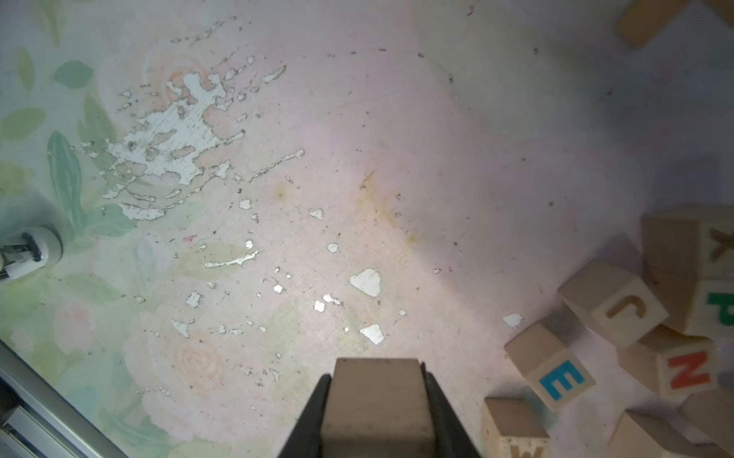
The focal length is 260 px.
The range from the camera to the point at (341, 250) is one hundred seventy-one millimetres.
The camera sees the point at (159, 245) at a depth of one hundred seventy-eight millimetres.
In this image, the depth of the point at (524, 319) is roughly one hundred seventy-two millimetres.
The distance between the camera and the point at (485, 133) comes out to one hundred fifty-four millimetres.
